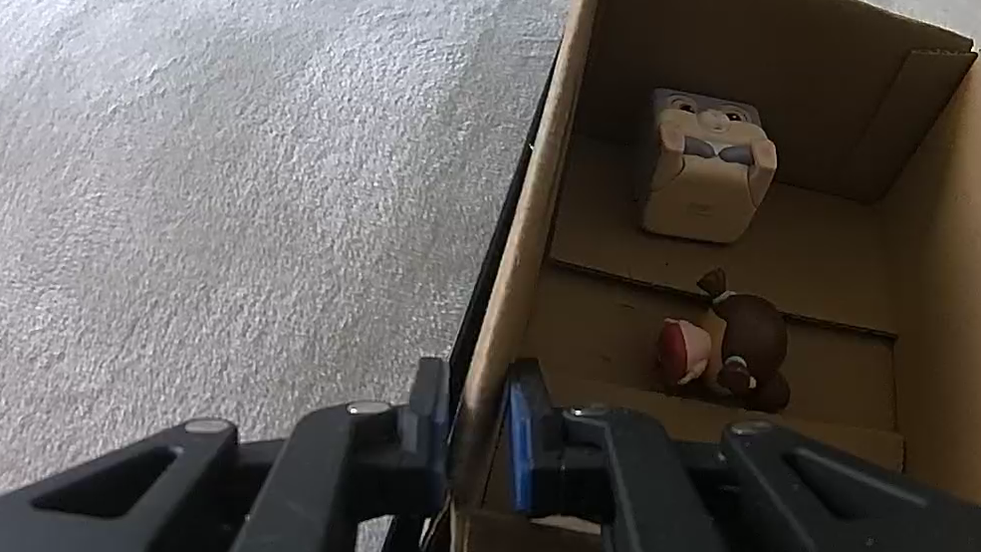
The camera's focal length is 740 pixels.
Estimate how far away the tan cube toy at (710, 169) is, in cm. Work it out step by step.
Actual size ≈ 4.7 cm
Opposite edges: (642, 158), (772, 180)
Size in the image = √((772 - 642)² + (180 - 158)²) = 132 px
Distance = focal length × actual size / size in the image = 740 × 4.7 / 132 = 26.3 cm
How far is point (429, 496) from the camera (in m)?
0.097
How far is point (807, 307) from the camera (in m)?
0.258
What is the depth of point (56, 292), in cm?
25.4
